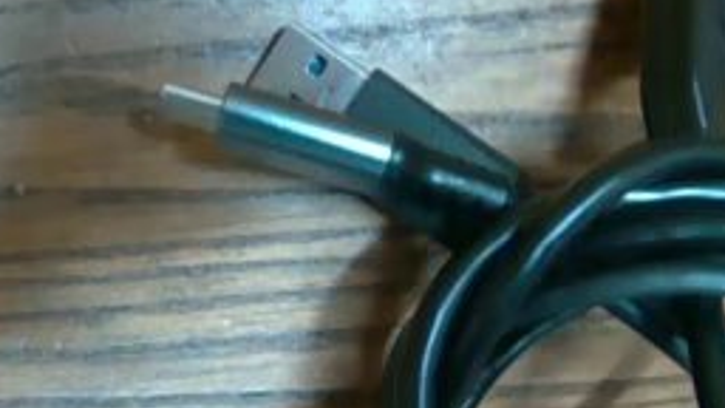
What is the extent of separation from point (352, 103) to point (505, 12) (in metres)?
0.026

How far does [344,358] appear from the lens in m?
0.136

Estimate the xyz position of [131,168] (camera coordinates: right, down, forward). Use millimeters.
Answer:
(-31, -5, 125)

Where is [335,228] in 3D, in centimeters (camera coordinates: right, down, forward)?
(-0.4, 0.4, 13.3)

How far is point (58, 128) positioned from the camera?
0.403 ft

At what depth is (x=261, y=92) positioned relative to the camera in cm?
11.8

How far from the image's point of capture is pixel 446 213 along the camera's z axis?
119 millimetres

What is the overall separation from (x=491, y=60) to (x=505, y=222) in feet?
0.115

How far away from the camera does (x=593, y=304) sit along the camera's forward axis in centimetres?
10.6

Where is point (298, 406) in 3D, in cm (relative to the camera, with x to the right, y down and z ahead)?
(-1.0, 3.0, 13.5)

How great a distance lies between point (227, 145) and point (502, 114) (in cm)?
4.1

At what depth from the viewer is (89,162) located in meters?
0.124

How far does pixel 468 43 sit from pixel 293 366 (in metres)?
0.053

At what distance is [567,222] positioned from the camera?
10.2 centimetres

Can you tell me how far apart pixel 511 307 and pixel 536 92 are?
43 mm

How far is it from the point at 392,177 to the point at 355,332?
29 mm

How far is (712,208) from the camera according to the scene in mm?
106

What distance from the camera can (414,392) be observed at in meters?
0.106
